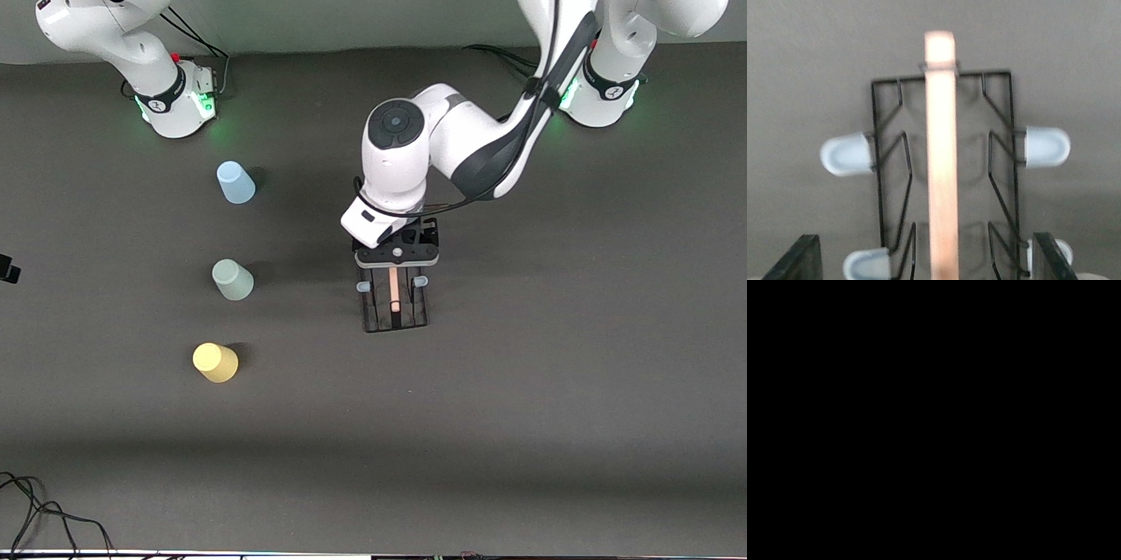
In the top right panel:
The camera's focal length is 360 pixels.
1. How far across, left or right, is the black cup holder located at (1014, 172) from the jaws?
right: 71 millimeters
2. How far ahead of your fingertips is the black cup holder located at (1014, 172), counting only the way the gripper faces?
185 millimeters
